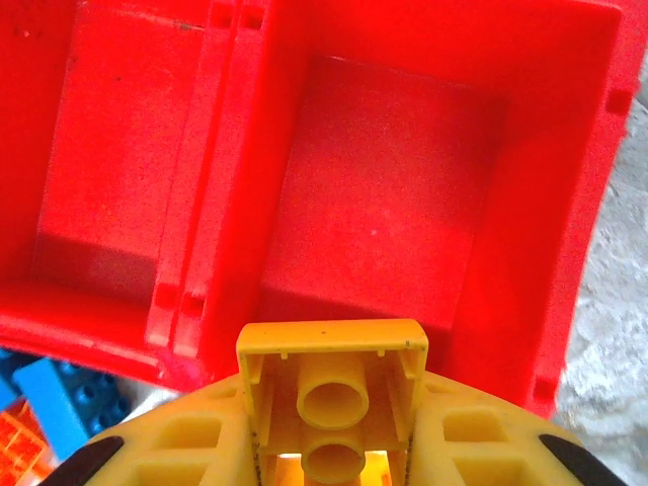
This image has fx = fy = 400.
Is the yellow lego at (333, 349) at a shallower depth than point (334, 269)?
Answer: yep
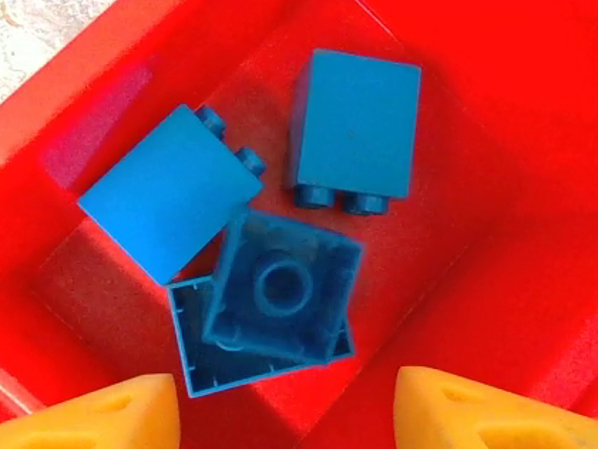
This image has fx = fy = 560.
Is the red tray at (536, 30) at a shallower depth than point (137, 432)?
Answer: nope
